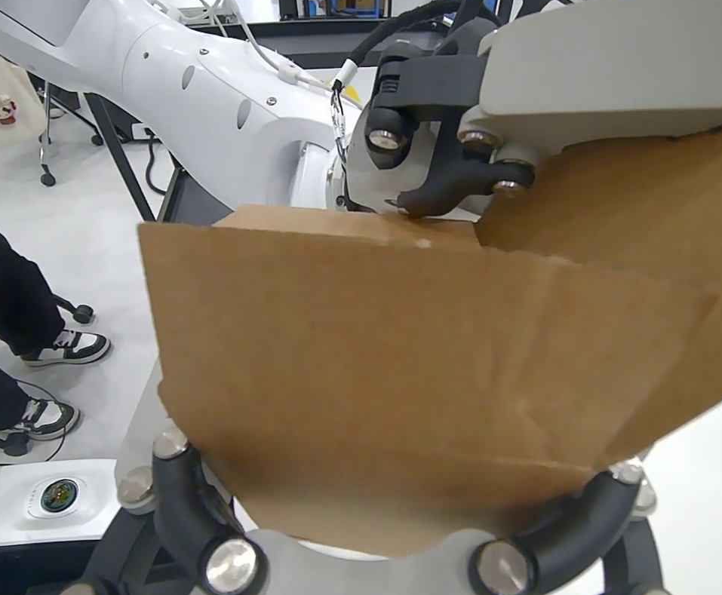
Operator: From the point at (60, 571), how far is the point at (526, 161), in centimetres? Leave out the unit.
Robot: 74
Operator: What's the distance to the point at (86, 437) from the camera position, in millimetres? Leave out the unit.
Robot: 832
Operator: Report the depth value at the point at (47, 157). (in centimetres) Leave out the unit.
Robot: 162
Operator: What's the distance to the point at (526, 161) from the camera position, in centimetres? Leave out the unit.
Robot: 8
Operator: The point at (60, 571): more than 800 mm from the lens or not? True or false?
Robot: false
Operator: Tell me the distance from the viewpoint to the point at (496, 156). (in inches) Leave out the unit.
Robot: 3
